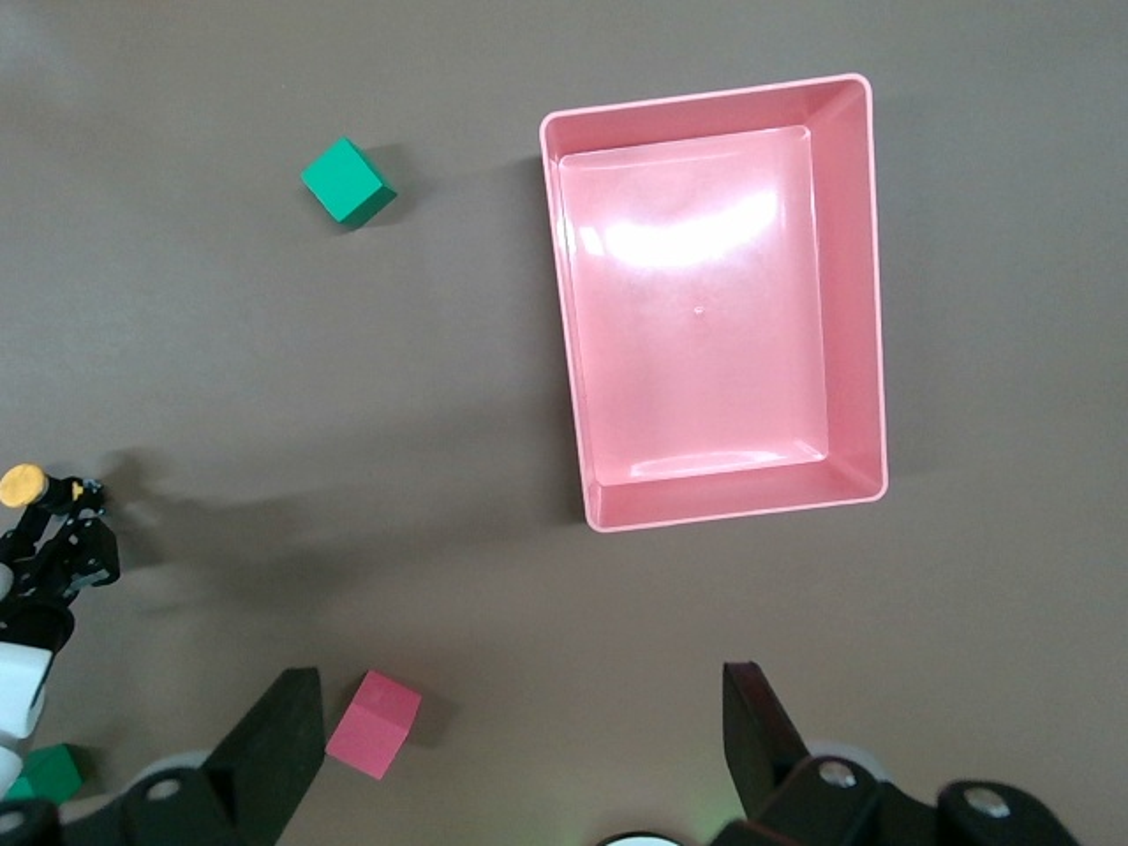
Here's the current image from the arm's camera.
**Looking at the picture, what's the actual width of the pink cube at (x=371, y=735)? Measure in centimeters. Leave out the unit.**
5.9

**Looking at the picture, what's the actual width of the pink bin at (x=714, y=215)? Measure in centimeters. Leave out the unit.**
25.9

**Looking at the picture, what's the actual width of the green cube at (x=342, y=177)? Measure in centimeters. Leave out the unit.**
5.3

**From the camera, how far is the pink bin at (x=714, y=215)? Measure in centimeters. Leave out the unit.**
59.8

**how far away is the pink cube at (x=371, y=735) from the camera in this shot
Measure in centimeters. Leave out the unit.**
62.9

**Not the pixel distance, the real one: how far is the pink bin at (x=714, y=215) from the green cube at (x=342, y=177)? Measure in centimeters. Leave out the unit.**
31.5

